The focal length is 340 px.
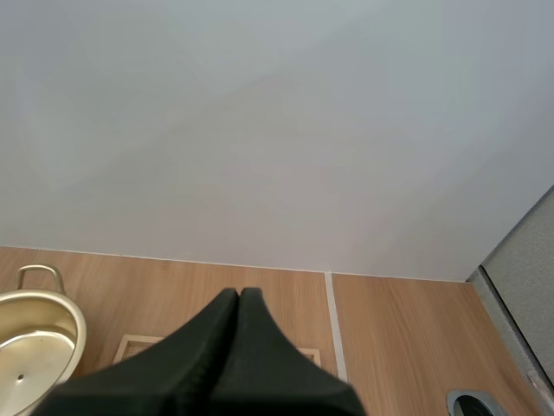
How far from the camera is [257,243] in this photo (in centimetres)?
53.7

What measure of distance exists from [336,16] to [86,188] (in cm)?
38.0

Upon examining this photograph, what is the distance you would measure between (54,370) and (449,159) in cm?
54.4

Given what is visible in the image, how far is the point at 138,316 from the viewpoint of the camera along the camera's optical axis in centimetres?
48.2

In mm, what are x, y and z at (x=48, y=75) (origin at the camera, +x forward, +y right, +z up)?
(350, -243, 143)

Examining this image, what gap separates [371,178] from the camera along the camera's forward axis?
44.4cm

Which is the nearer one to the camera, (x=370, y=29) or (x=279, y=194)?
(x=370, y=29)

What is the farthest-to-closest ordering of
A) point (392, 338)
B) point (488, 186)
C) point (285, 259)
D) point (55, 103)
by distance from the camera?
point (285, 259)
point (392, 338)
point (488, 186)
point (55, 103)

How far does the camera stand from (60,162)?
427mm

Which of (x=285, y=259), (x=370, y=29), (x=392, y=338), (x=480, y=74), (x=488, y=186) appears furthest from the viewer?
(x=285, y=259)

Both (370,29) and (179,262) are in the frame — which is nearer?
(370,29)

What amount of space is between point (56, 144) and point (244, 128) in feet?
0.77

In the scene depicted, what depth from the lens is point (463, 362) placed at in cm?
49.0

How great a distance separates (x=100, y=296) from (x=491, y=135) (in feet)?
1.88

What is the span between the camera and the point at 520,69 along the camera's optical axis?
345 mm

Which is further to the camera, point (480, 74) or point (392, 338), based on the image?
point (392, 338)

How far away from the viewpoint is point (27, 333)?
0.42 m

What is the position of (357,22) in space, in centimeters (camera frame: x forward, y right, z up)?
(31.4, 7.4, 17.8)

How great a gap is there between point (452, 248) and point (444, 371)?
0.614ft

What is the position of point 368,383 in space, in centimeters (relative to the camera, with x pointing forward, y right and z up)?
(45.0, 12.1, -23.2)

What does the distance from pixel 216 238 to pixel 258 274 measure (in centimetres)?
9.6

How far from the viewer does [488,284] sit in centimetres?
57.0

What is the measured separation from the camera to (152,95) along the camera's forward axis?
36.5 cm
